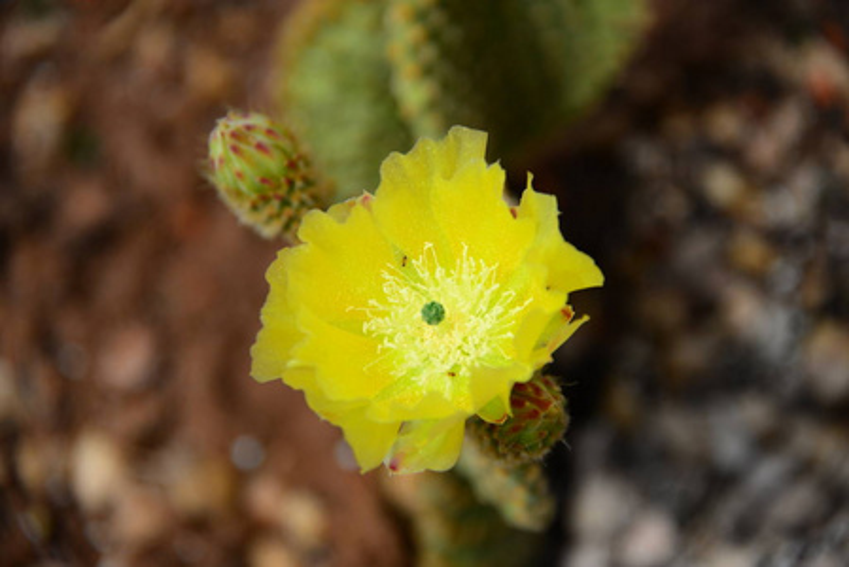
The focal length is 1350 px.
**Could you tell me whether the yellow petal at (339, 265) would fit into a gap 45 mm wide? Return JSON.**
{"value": true}

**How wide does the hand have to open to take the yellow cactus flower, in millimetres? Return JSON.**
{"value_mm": 59}

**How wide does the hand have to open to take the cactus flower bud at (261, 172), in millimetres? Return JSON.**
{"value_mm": 19}

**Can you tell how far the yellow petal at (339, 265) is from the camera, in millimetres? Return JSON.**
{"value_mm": 263}

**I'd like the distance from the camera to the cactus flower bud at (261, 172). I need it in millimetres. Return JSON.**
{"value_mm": 278}

